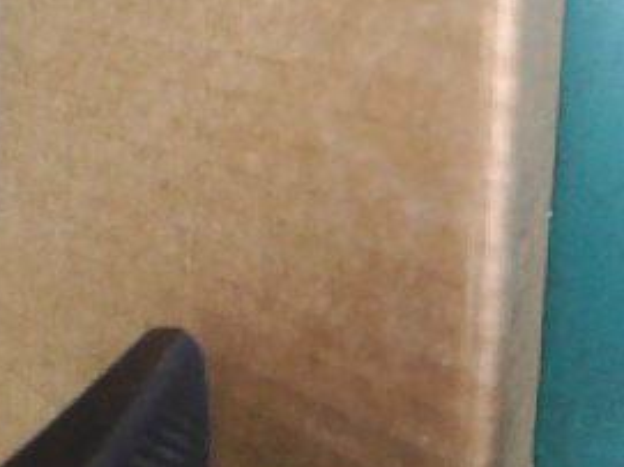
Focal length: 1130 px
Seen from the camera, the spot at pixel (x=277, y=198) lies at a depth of 12.7 centimetres.
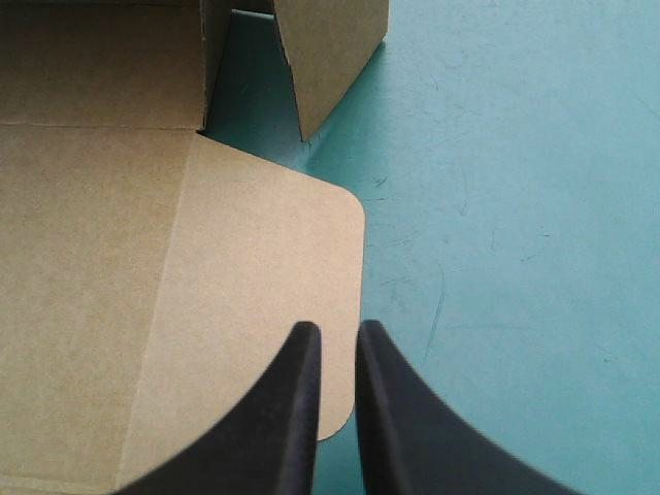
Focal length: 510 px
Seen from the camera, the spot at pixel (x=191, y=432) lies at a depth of 22.5 centimetres.
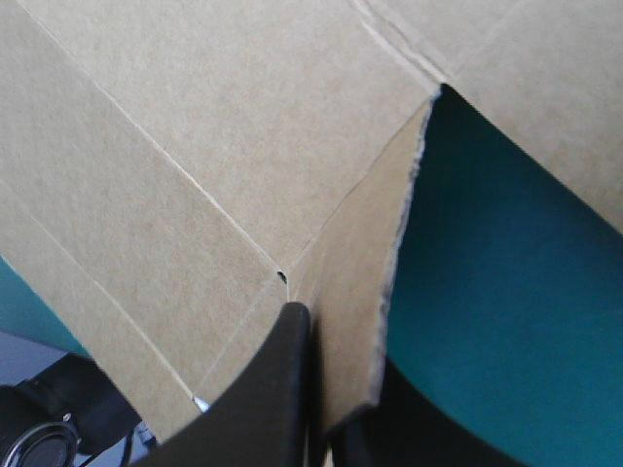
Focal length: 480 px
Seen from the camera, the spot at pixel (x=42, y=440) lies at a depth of 36.7 centimetres.
